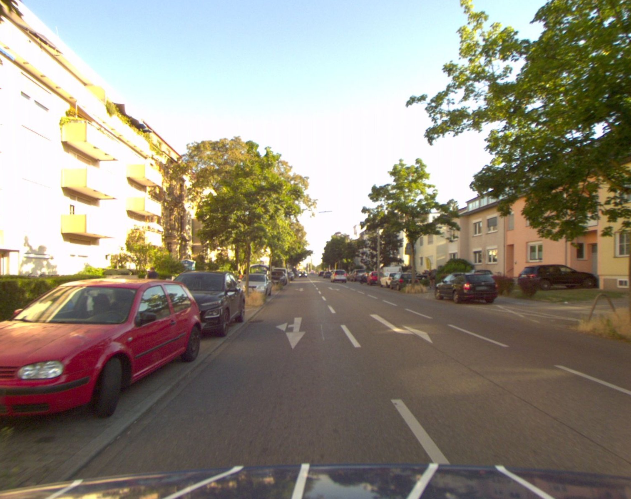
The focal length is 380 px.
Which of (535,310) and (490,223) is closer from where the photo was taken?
(535,310)

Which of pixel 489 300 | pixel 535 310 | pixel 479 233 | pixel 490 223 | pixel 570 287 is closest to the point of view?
pixel 535 310

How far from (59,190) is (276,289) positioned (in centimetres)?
1592

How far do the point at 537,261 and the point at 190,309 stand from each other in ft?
102

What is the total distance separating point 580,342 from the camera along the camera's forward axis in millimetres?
9142

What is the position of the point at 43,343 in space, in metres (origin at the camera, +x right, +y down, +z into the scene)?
(-2.96, 1.02, 3.97)

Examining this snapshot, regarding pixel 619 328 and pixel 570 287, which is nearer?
pixel 619 328

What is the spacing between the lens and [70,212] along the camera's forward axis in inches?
925

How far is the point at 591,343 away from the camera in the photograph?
8899mm

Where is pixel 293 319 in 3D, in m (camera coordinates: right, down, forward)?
(-0.78, 2.41, 12.88)

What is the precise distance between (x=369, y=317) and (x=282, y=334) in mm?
3837

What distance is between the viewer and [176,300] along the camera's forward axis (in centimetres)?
616

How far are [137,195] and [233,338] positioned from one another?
1093 inches

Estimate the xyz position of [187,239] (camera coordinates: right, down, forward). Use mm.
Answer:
(-13978, -1037, 40873)

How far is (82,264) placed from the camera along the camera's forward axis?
78.7 ft

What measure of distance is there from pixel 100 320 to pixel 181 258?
1456 inches

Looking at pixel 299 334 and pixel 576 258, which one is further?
pixel 576 258

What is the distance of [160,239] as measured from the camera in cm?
3353

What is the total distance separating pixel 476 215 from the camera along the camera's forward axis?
1652 inches

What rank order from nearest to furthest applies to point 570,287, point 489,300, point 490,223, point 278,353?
point 278,353 → point 489,300 → point 570,287 → point 490,223

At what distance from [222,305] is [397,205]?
59.2 feet

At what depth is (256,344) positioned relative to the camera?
871cm

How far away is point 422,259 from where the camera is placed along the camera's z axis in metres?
60.4
